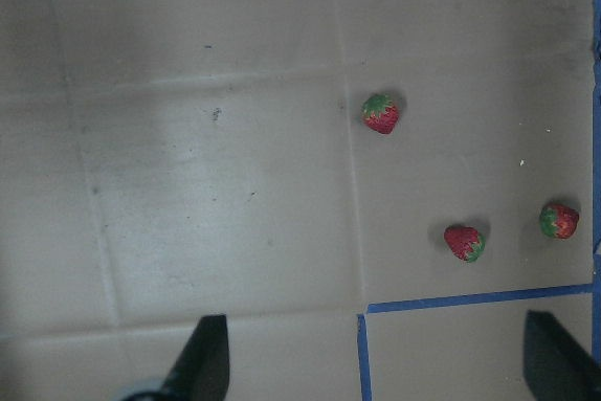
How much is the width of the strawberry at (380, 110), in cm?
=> 3.3 centimetres
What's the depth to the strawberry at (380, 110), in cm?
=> 42.9 centimetres
